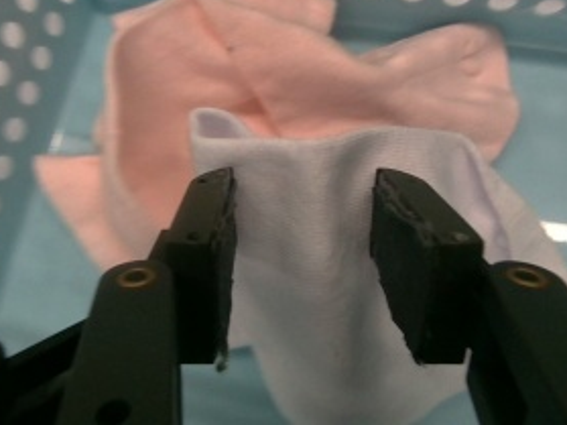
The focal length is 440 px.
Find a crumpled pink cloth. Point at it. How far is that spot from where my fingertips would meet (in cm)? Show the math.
Where the fingertips would meet: pixel (303, 206), depth ≈ 11.2 cm
Crumpled pink cloth: pixel (267, 49), depth ≈ 14.1 cm
Forward = object depth - fingertip depth = 14.1 - 11.2 = 2.9 cm
Right of the fingertips ≈ -0.9 cm
Down from the fingertips ≈ -4.8 cm
Straight-line distance = sqrt(forward^2 + right^2 + down^2) = sqrt(2.9^2 + (-0.9)^2 + (-4.8)^2) = 5.7 cm
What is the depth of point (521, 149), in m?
0.157
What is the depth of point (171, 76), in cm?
15.0
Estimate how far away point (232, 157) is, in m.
0.105
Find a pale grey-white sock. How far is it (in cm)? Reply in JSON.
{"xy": [328, 263], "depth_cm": 10.1}
